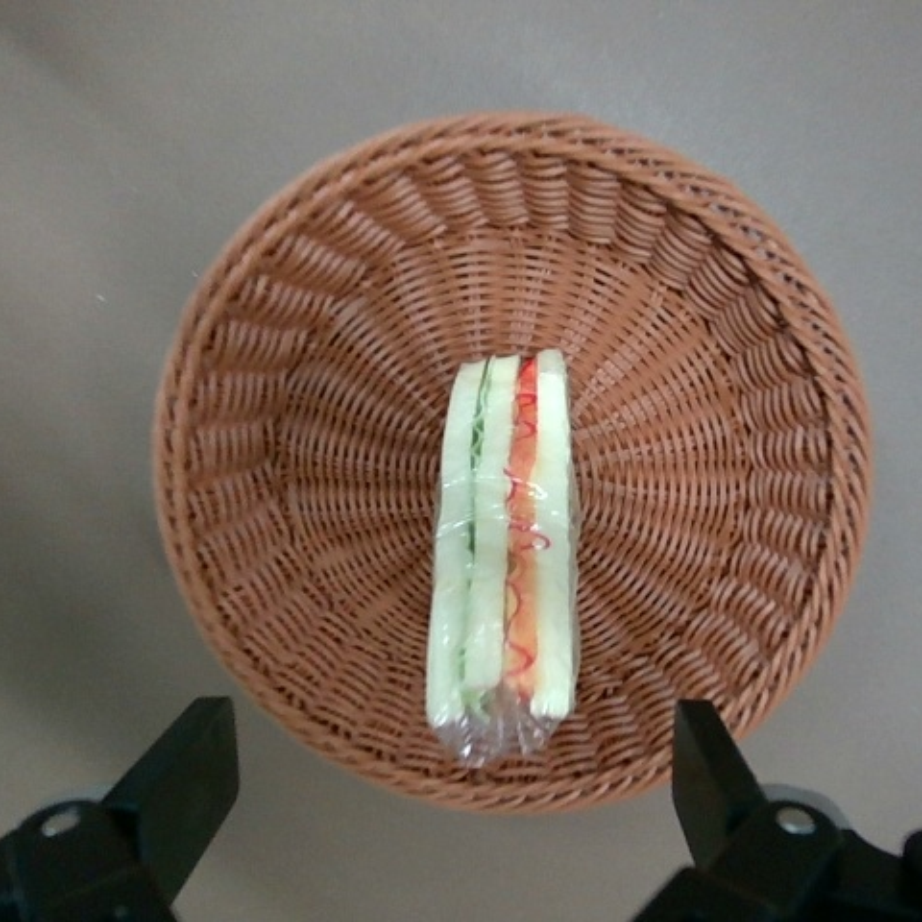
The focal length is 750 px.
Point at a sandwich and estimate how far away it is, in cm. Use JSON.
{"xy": [506, 546], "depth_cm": 27.2}
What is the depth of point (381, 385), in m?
0.34
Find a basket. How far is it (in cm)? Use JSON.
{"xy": [283, 442], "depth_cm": 35.1}
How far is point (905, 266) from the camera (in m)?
0.33
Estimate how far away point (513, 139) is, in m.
0.28
